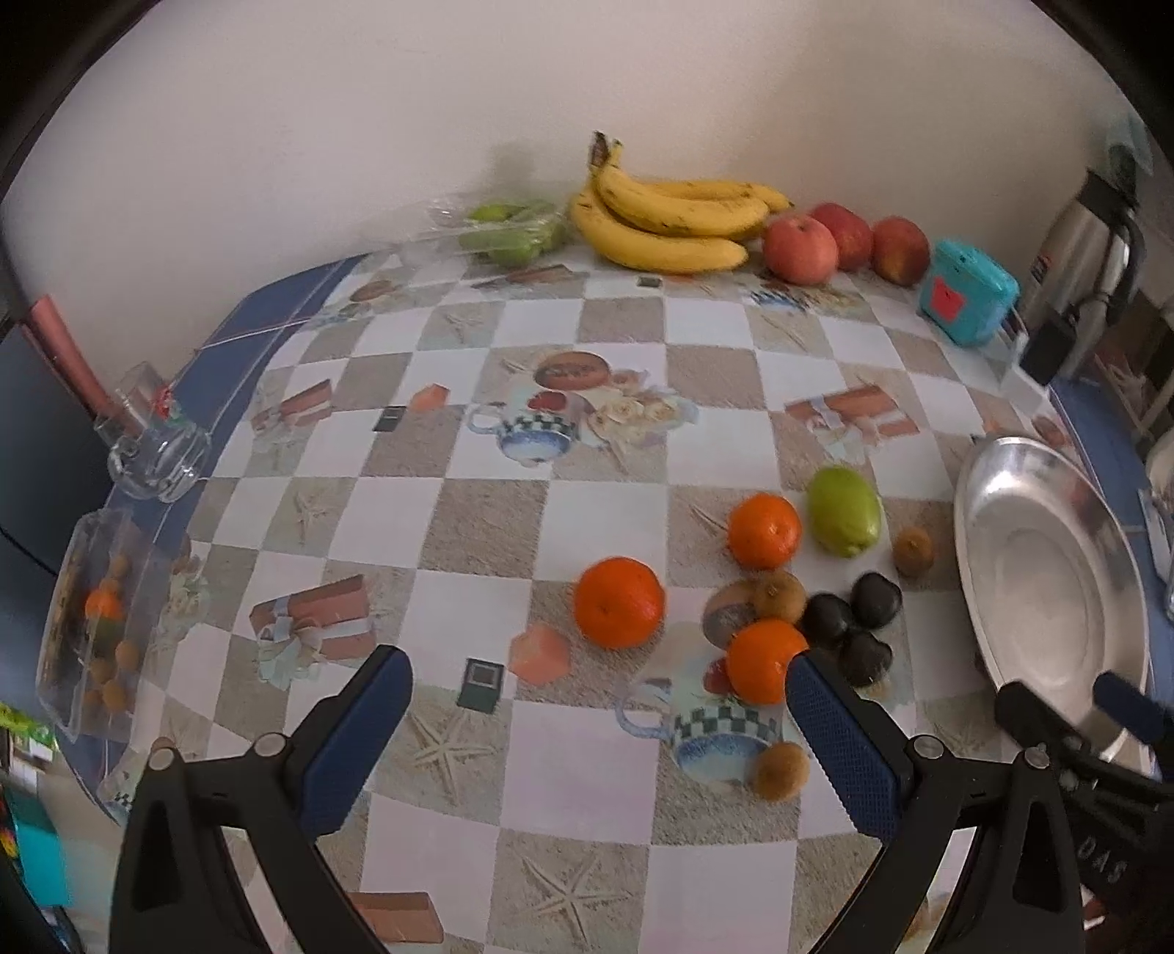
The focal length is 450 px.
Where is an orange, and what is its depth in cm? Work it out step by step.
Position in the image: (617, 594)
Endpoints: (573, 602), (664, 602)
Apparent span = 664 - 573 = 91 px
Actual span ≈ 3.9 cm
Distance from the camera = focal length * actual span / apparent span = 450 * 3.9 / 91 = 19.3 cm
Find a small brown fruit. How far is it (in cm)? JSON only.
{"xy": [910, 548], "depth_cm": 19.7}
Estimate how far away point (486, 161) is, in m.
0.393
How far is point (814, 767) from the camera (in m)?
0.166
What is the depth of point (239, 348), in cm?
40.6
